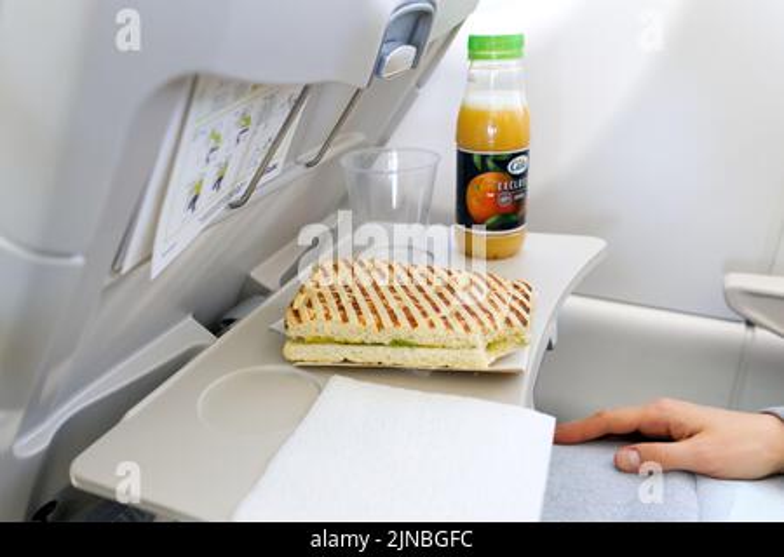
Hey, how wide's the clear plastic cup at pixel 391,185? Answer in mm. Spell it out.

sixty-nine millimetres

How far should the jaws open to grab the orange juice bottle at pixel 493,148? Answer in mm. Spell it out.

fifty-two millimetres

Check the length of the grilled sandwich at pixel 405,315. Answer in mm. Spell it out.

one hundred sixty-one millimetres

